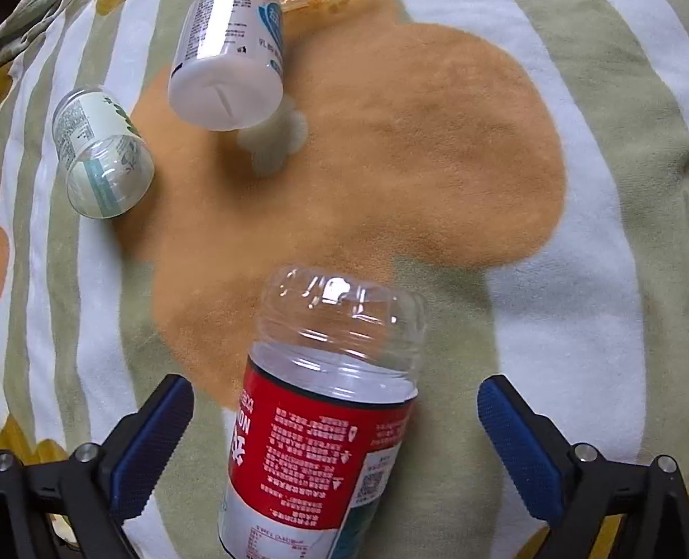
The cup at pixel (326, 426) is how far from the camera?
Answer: The cup at pixel (326, 426) lies at roughly 9.5 cm from the camera.
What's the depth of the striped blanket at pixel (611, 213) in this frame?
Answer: The striped blanket at pixel (611, 213) sits 11.1 cm from the camera.
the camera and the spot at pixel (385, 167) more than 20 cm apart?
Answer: No
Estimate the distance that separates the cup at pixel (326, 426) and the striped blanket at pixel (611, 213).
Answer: The cup at pixel (326, 426) and the striped blanket at pixel (611, 213) are 14.0 cm apart.
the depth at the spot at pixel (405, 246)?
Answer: The camera sees the spot at pixel (405, 246) at a depth of 14.3 cm.
